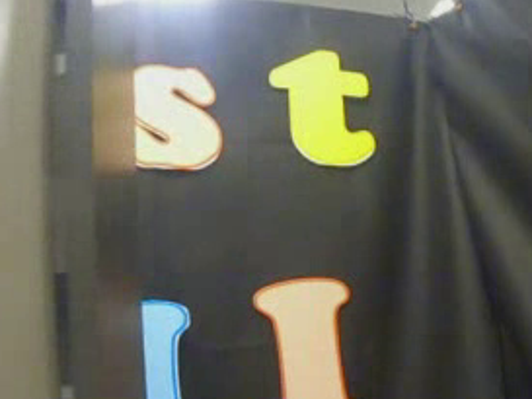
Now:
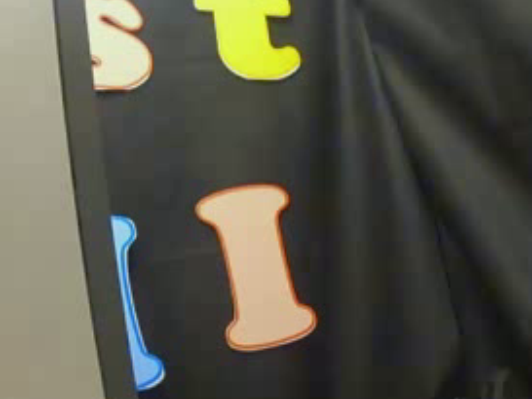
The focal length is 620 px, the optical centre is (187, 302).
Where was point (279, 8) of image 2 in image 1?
[357, 88]
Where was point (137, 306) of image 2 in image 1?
[179, 394]
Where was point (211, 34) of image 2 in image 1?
[284, 113]
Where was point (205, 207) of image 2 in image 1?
[263, 297]
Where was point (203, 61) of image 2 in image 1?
[274, 142]
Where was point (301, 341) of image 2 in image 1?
out of view
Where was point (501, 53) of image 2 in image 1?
out of view
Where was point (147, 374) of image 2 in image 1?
out of view
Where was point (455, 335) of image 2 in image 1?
out of view
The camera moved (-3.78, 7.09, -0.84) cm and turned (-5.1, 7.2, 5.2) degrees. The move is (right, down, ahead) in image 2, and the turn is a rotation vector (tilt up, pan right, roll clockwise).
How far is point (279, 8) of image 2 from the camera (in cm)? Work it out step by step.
Match in image 1: (357, 88)
Lens distortion: too large to triangulate
Depth by eye ~ 107.5 cm
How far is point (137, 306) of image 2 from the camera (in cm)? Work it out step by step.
Match in image 1: (179, 394)
Lens distortion: too large to triangulate
Depth by eye ~ 93.3 cm
